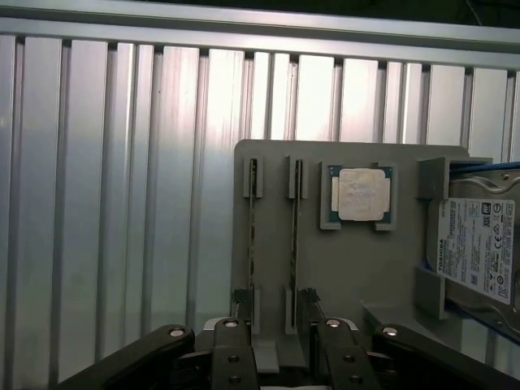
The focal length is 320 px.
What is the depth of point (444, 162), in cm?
24.1
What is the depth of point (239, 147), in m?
0.276
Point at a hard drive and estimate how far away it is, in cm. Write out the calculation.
Pixel: (472, 243)
Endpoints: (473, 166), (473, 316)
Size in the image = 316 - 166 = 150 px
Physical size ≈ 10.4 cm
Depth = focal length * physical size / size in the image = 320 * 10.4 / 150 = 22.2 cm
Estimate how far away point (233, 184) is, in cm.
28.0
